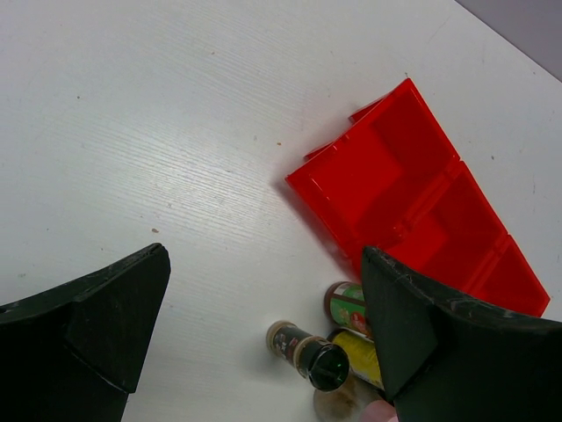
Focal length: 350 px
**Question:** Estimate the camera's range to the surface at [279, 376]. Answer in millimeters.
**Answer:** 393mm or so.

**Question:** Estimate the camera's range to the shaker at [307, 350]. Answer in millimeters.
**Answer:** 312mm or so.

**Question:** Estimate the camera's range to the surface at [314, 86]. Answer in millimeters.
**Answer:** 438mm or so.

**Question:** Estimate the camera's range to the surface at [172, 155]. Answer in millimeters.
**Answer:** 365mm or so.

**Question:** Estimate the camera's range to the surface at [332, 137]. Answer in millimeters.
**Answer:** 443mm or so.

